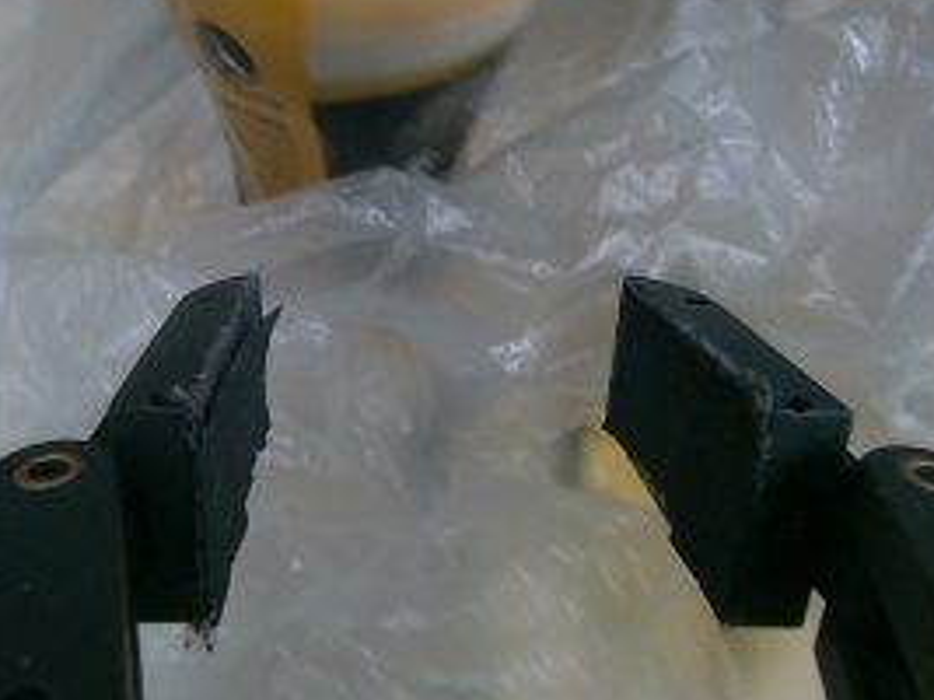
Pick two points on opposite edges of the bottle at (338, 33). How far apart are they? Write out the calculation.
Real size ≈ 4.7 cm
Edges: (183, 33), (512, 33)
Apparent size = 512 - 183 = 329 px
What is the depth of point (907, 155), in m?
0.23
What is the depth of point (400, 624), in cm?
17.9
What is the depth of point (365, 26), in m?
0.10
